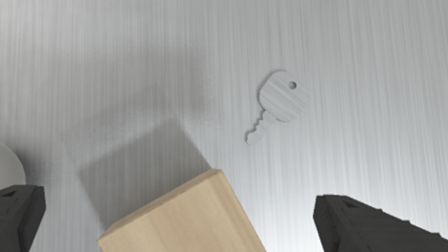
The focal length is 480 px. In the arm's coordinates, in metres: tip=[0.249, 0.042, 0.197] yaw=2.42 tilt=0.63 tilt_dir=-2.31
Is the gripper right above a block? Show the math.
Block: pixel (192, 248)
Going straight down, the gripper lands at: (177, 181)
Offset right in the image ≈ 0.006 m
Offset up in the image ≈ -0.022 m
Image right, in the arm's axes = (cos(yaw), sin(yaw)) = (cos(2.42), sin(2.42)) = (-0.751, 0.661)
Image up, in the arm's axes = (-sin(yaw), cos(yaw)) = (-0.661, -0.751)
Move = offset right × image right + offset up × image up = 0.006 × (-0.751, 0.661) + (-0.022) × (-0.661, -0.751) = (0.010, 0.020) m
Target = tip + move = (0.249, 0.042) + (0.010, 0.020) = (0.259, 0.062) m
Length of the move = √(0.010² + 0.020²) = 0.022 m
Lined up (within 0.02 m)? 0.022 ≥ 0.02, so no
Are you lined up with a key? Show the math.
Key: pixel (279, 102)
Going straight down, the gripper lands at: (177, 181)
Offset right in the image ≈ 0.049 m
Offset up in the image ≈ 0.039 m
Image right, in the arm's axes = (cos(yaw), sin(yaw)) = (cos(2.42), sin(2.42)) = (-0.751, 0.661)
Image up, in the arm's axes = (-sin(yaw), cos(yaw)) = (-0.661, -0.751)
Move = offset right × image right + offset up × image up = 0.049 × (-0.751, 0.661) + 0.039 × (-0.661, -0.751) = (-0.063, 0.003) m
Target = tip + move = (0.249, 0.042) + (-0.063, 0.003) = (0.186, 0.045) m
Length of the move = √((-0.063)² + 0.003²) = 0.063 m
Lined up (within 0.02 m)? 0.063 ≥ 0.02, so no
